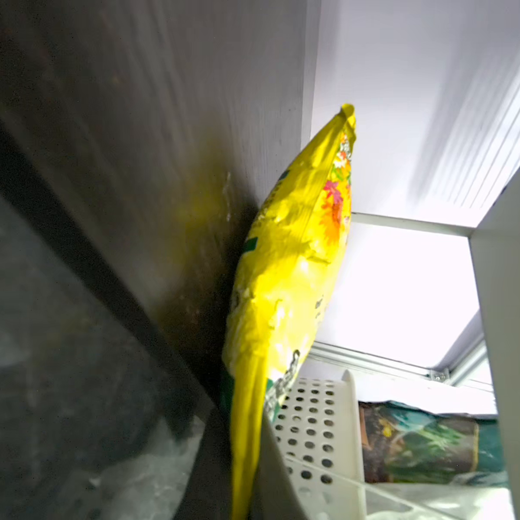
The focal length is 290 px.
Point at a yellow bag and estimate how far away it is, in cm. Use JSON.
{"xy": [297, 237], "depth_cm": 9.7}
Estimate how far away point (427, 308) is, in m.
0.60
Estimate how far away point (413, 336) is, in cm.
67.3
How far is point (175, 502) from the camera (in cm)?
12.0
